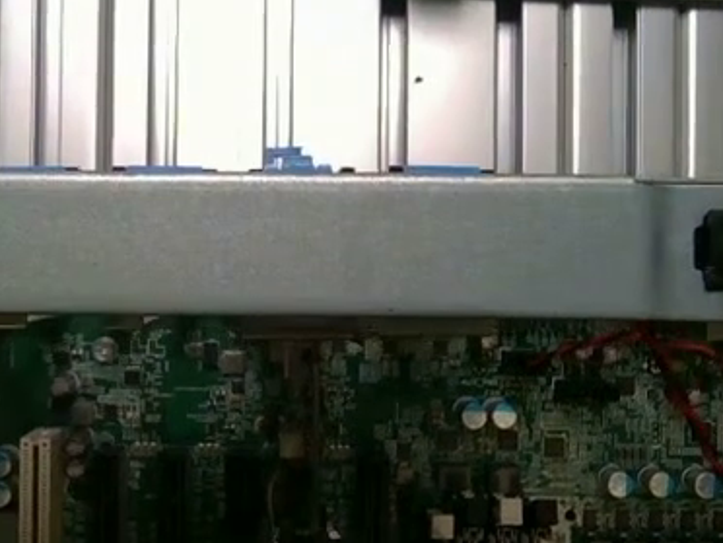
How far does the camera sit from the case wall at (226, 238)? 87 millimeters
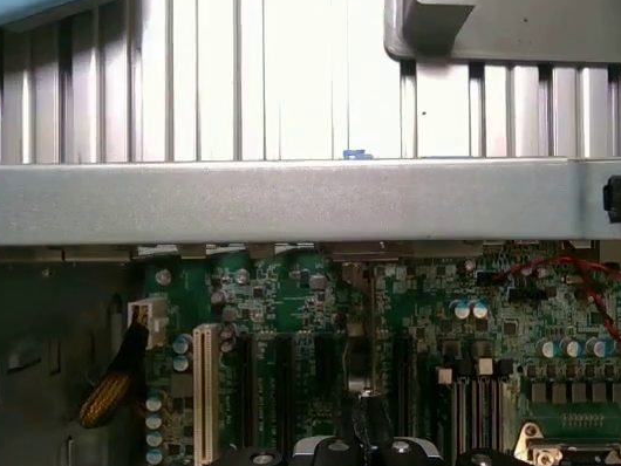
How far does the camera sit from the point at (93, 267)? 209 millimeters
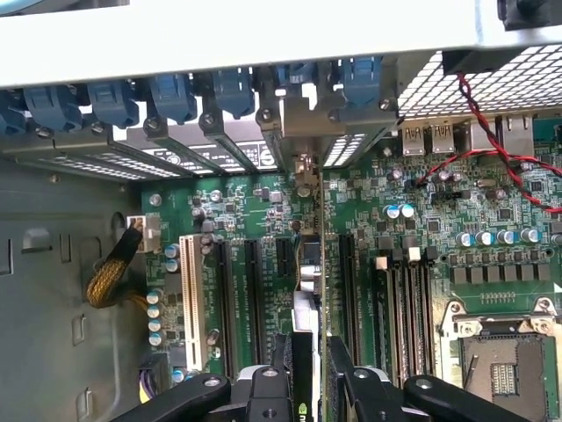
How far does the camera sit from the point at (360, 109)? 119 millimeters
